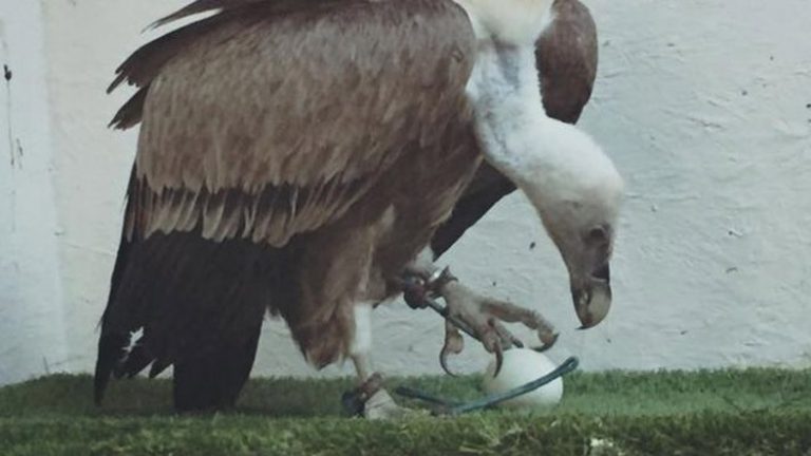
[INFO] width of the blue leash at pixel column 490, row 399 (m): 0.01
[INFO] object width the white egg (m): 0.06
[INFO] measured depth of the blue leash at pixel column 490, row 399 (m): 2.15
